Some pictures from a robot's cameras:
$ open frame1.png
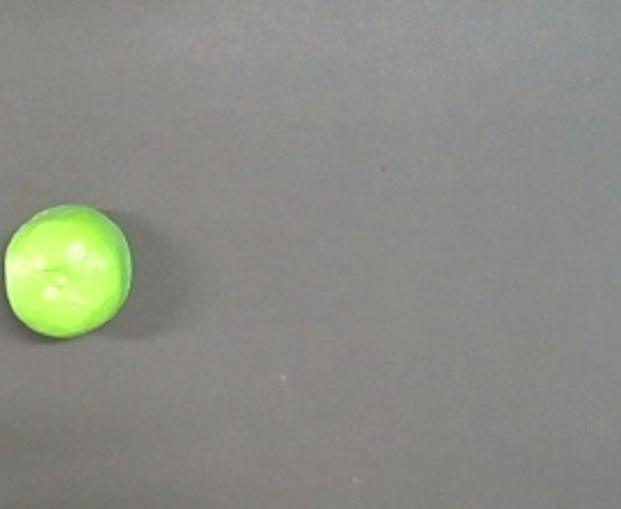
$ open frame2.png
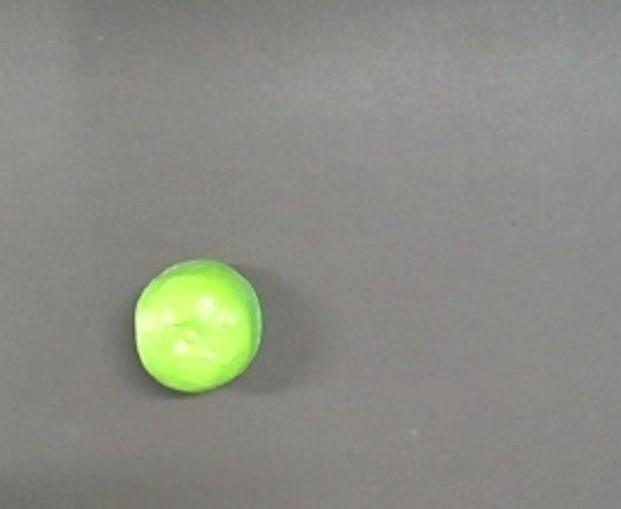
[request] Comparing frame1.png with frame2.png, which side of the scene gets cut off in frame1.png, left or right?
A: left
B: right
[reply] A
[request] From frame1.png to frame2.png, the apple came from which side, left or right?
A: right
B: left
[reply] B
